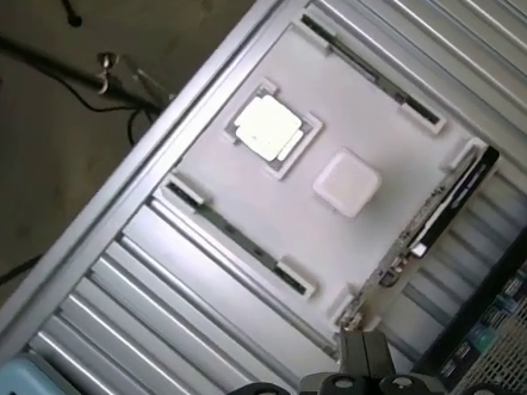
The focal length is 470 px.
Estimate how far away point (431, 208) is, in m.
0.313
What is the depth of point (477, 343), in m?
0.348
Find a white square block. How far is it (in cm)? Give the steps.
Pixel: (348, 181)
Opposite edges: (327, 167), (369, 200)
Apparent span = sqrt((369 - 327)^2 + (200 - 167)^2) = 53 px
Real span: about 2.7 cm
Depth = focal length * real span / apparent span = 470 * 2.7 / 53 = 23.9 cm
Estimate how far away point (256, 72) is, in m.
0.391
